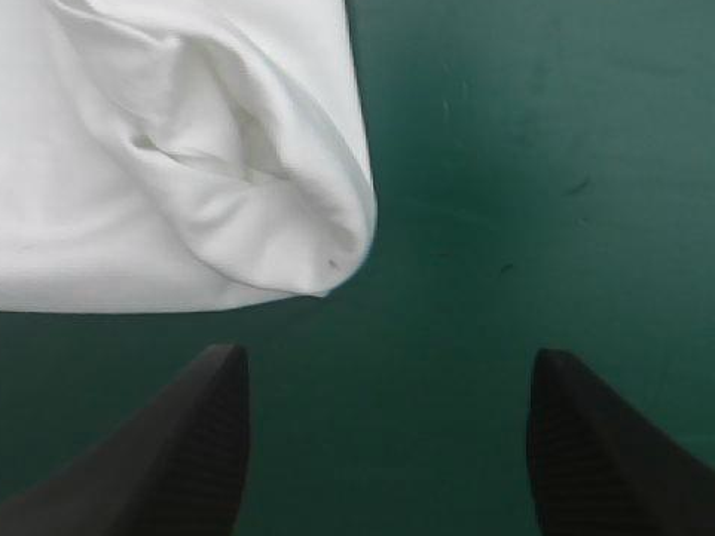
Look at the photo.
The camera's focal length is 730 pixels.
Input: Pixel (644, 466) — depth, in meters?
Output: approx. 0.09 meters
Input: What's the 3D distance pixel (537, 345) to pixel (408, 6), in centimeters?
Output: approx. 11 centimeters
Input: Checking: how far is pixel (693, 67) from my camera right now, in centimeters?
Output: approx. 20 centimeters
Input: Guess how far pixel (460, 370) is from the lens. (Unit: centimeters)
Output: approx. 23 centimeters
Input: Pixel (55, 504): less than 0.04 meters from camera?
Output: no
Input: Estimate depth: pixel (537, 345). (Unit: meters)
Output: approx. 0.22 meters
